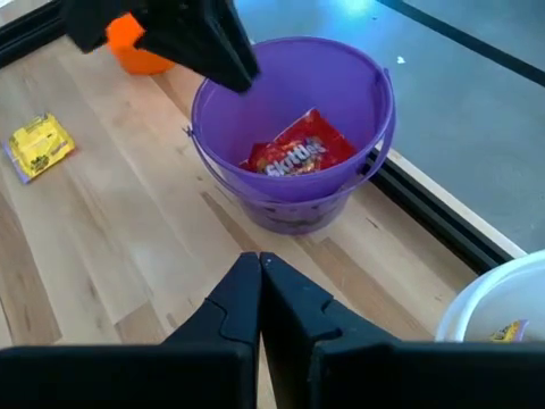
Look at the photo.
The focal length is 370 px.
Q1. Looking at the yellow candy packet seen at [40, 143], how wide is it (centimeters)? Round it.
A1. ~7 centimeters

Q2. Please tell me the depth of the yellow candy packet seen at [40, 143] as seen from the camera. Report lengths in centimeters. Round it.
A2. ~45 centimeters

